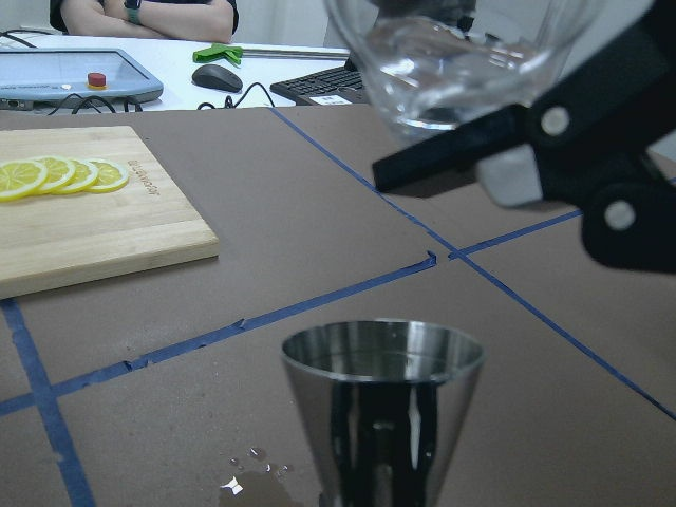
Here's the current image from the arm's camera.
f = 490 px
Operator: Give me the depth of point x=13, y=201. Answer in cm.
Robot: around 40.1 cm
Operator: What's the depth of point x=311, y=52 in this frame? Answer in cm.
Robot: around 145.2 cm
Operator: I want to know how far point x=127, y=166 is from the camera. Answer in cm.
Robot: around 48.6 cm
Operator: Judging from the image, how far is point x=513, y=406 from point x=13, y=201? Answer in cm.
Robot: around 42.8 cm
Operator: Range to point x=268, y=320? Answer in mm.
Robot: around 382 mm
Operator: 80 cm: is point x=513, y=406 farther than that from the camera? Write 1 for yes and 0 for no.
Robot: 0
